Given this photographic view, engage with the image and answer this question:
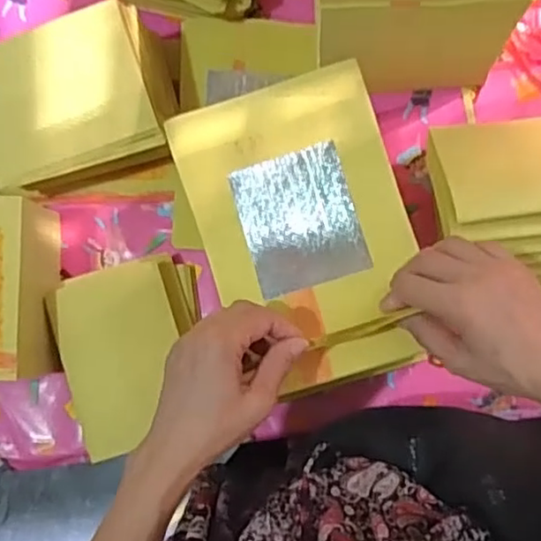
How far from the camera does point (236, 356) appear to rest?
411mm

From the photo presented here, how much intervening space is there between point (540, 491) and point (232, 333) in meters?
0.239

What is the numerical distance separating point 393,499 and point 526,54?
0.447 meters

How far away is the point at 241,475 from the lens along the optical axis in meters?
0.607

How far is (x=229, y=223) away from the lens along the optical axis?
0.516m

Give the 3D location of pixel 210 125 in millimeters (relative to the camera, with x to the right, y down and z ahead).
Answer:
(-46, -111, 509)

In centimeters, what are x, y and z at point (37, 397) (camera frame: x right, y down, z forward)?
(-22.9, 12.7, 63.1)

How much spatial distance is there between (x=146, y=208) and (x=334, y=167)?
8.70 inches

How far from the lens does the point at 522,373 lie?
0.389 meters

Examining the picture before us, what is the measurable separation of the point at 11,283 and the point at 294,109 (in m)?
0.279

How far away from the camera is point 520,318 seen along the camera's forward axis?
39.4 centimetres

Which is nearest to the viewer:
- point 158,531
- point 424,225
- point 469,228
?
point 158,531

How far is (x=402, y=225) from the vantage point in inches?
19.69

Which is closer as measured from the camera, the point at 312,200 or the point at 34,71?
the point at 312,200

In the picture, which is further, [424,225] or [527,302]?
[424,225]

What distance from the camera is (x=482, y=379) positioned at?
1.333 ft

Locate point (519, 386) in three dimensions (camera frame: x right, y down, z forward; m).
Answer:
(0.156, 0.073, 0.391)

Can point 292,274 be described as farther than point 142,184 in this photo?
No

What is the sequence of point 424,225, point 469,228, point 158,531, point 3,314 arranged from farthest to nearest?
point 424,225, point 3,314, point 469,228, point 158,531

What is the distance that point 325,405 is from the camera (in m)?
0.608

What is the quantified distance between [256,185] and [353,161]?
7.8 cm

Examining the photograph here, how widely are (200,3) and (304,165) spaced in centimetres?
20.5

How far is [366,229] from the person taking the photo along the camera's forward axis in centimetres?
50.5
